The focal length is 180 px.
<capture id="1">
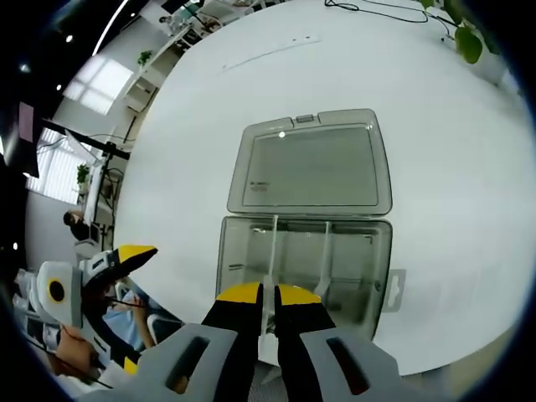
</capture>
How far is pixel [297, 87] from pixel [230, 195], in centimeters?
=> 20.4
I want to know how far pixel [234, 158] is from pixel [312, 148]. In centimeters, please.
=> 12.5
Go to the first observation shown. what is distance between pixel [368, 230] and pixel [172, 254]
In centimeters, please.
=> 30.9
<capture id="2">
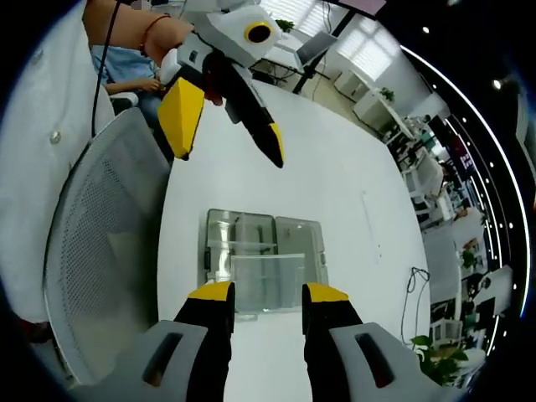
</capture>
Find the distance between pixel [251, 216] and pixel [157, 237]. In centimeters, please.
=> 18.2
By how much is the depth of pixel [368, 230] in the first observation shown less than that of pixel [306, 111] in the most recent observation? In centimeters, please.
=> 49.6
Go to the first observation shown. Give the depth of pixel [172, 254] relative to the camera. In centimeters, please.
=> 28.2
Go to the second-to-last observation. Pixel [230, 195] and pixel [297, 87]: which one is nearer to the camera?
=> pixel [230, 195]
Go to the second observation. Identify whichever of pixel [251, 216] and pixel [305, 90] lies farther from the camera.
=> pixel [305, 90]
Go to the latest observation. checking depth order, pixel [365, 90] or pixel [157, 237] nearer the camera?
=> pixel [157, 237]
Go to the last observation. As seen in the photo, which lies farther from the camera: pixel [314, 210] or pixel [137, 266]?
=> pixel [314, 210]
